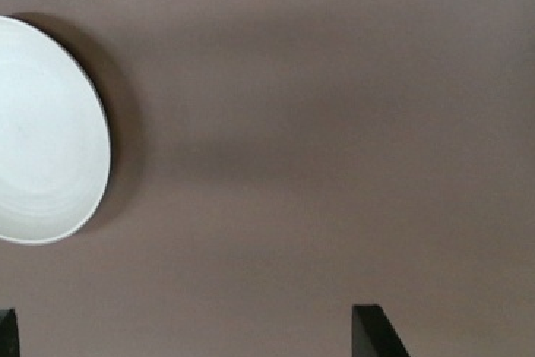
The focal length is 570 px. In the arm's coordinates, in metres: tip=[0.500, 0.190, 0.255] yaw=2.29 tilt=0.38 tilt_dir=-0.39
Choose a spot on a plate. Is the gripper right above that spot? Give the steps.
Plate: pixel (6, 116)
Where the gripper would land: (326, 99)
Error right in the image ≈ -0.271 m
Error up in the image ≈ -0.035 m
Image right, in the arm's axes = (cos(yaw), sin(yaw)) = (cos(2.29), sin(2.29)) = (-0.659, 0.752)
Image up, in the arm's axes = (-sin(yaw), cos(yaw)) = (-0.752, -0.659)
Move = error right × image right + error up × image up = -0.271 × (-0.659, 0.752) + (-0.035) × (-0.752, -0.659) = (0.205, -0.181) m
Goal = tip + move = (0.500, 0.190) + (0.205, -0.181) = (0.705, 0.009) m
Distance to move = √(0.205² + (-0.181)²) = 0.273 m
Lined up (within 0.02 m)? 0.273 ≥ 0.02, so no
